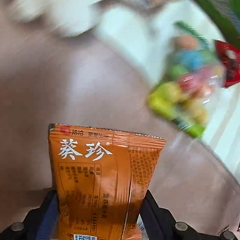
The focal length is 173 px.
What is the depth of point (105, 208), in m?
0.105
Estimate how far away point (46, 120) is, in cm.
12.1
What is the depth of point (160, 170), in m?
0.151
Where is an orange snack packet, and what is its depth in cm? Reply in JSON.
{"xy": [102, 181], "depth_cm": 10.0}
